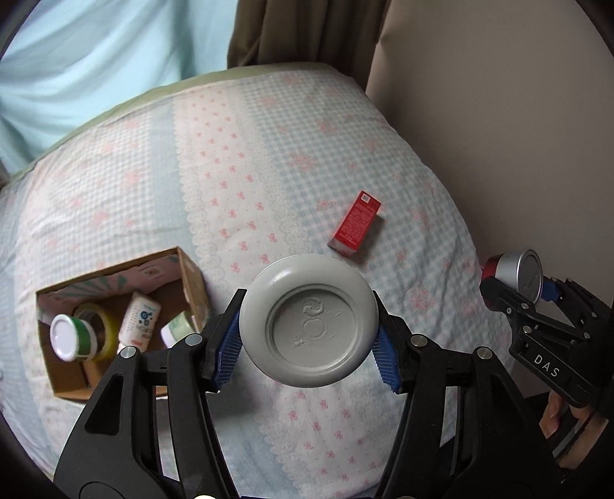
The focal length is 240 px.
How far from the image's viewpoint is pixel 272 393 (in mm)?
277

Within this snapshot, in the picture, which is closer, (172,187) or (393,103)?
(172,187)

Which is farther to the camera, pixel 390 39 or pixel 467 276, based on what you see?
pixel 390 39

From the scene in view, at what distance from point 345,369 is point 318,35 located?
85.1 cm

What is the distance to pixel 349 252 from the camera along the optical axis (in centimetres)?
36.2

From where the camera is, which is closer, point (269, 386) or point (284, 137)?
point (269, 386)

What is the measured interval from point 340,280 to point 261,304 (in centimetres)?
2.8

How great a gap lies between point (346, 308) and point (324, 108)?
1.778 ft

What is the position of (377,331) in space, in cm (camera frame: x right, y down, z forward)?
(2.8, 3.7, 8.4)

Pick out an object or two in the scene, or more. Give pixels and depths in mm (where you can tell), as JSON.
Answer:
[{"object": "white-capped green pot", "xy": [69, 338]}, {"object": "red carton", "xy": [355, 223], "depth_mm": 360}, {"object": "can", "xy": [516, 275]}, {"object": "cardboard box", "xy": [192, 280], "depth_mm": 259}, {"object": "white tube", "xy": [138, 321], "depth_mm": 251}, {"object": "bed", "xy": [269, 184], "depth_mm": 410}]

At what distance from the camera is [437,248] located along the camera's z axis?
1.313 feet

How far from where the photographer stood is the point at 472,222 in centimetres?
54.6

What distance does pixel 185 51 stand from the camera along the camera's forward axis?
57.8cm

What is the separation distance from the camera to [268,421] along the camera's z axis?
25.6cm

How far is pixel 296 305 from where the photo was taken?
0.079 meters

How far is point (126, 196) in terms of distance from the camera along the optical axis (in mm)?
359

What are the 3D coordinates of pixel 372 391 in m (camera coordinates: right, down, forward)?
(0.096, 0.233, 0.286)

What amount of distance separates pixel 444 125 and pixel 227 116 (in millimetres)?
572
